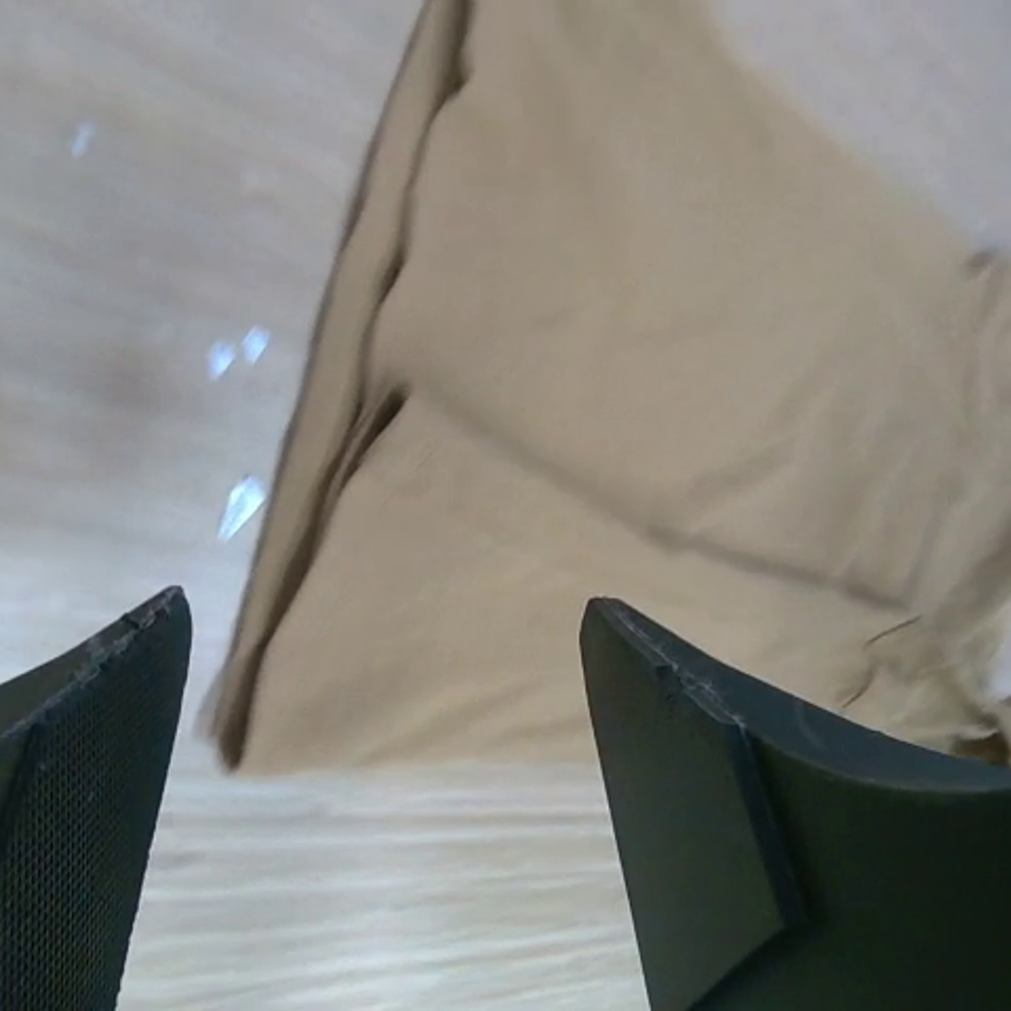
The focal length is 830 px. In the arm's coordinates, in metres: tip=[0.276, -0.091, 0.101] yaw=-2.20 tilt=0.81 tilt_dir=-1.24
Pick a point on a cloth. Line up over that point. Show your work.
Cloth: at (653, 357)
Where the gripper would land: (218, 506)
Offset right in the image ≈ 0.165 m
Offset up in the image ≈ 0.036 m
Image right, in the arm's axes = (cos(yaw), sin(yaw)) = (cos(-2.20), sin(-2.20)) = (-0.589, -0.808)
Image up, in the arm's axes = (-sin(yaw), cos(yaw)) = (0.808, -0.589)
Move = offset right × image right + offset up × image up = 0.165 × (-0.589, -0.808) + 0.036 × (0.808, -0.589) = (-0.068, -0.155) m
Goal = tip + move = (0.276, -0.091) + (-0.068, -0.155) = (0.208, -0.246) m
Length of the move = √((-0.068)² + (-0.155)²) = 0.169 m
Lined up before the move (within 0.02 m)? 0.169 ≥ 0.02, so no
